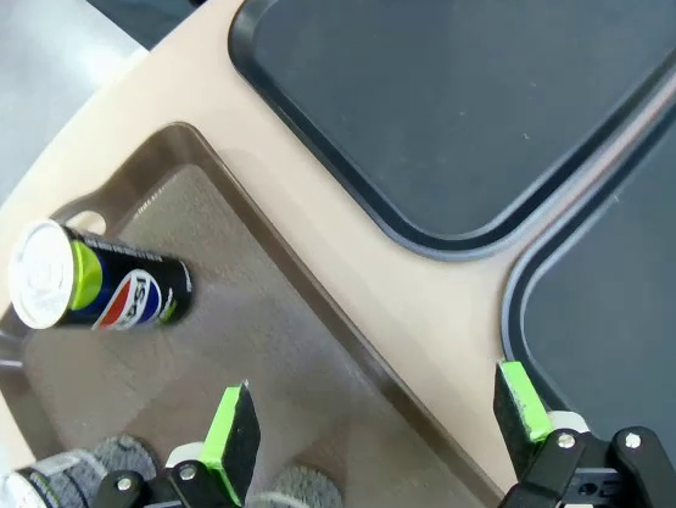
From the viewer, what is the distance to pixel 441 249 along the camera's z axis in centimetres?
25.6

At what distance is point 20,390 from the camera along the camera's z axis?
0.998 feet

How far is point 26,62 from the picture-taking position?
1.219 m

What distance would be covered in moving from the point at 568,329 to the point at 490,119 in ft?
0.451

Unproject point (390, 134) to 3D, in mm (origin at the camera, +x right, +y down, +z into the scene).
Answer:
(33, -75, 269)

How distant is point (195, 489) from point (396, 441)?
18.8 cm

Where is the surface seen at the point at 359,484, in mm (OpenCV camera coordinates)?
(13, 144, 250)

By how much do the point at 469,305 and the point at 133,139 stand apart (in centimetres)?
27.2

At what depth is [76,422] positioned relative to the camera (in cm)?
29.6

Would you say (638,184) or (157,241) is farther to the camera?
(157,241)

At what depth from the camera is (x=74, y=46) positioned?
117.4cm

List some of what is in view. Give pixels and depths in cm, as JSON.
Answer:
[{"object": "round Pepsi logo", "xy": [133, 300], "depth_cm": 21.7}]

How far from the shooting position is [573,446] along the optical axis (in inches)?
3.30

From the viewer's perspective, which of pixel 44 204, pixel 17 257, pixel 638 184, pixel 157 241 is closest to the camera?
pixel 17 257

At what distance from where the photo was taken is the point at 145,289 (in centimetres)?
22.6

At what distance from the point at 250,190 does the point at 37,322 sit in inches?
6.29

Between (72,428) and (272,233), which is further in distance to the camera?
(72,428)

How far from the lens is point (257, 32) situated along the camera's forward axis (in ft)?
0.974
